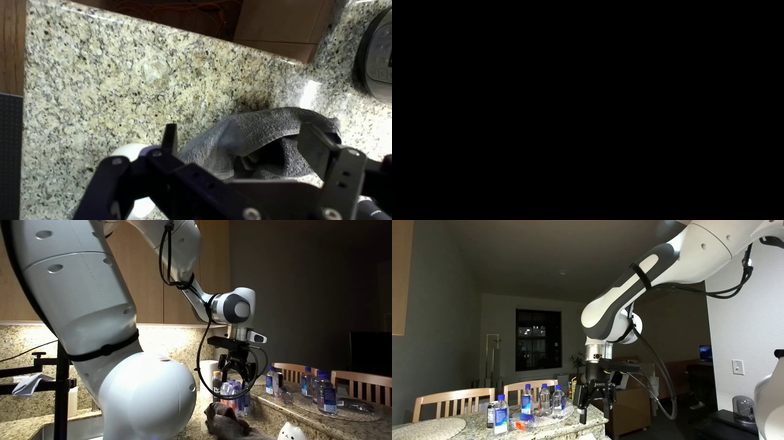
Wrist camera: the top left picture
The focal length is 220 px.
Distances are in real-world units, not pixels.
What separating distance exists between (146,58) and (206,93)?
0.458 ft

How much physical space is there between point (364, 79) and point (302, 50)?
170mm

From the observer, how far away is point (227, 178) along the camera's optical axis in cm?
53.3

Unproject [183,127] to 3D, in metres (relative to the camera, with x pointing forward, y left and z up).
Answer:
(0.483, 0.030, -0.038)

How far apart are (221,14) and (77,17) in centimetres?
97.5

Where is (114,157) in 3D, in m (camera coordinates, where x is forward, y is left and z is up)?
(0.110, 0.040, -0.023)

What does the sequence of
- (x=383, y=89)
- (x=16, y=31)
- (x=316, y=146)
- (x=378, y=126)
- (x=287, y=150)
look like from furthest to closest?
(x=16, y=31)
(x=378, y=126)
(x=383, y=89)
(x=287, y=150)
(x=316, y=146)

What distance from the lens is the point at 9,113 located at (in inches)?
47.36

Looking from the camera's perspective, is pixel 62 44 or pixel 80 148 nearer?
pixel 62 44

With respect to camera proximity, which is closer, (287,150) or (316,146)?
(316,146)

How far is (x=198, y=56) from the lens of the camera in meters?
0.441

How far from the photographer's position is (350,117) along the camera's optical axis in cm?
54.4

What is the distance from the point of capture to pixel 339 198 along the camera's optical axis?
77 mm

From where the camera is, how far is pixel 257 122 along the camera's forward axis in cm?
40.7

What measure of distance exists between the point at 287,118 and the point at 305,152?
0.894ft

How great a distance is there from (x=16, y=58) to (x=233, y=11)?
1146mm

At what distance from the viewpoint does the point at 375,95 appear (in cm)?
47.6

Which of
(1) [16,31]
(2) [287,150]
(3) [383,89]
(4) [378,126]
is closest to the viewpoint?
(2) [287,150]

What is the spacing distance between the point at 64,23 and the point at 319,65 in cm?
50.7

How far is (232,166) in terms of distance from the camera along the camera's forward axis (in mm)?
526

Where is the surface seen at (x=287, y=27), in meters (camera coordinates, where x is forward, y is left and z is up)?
(0.705, -0.281, 0.263)

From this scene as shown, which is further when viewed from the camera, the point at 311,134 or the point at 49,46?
the point at 49,46

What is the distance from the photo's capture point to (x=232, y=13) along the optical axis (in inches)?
48.56
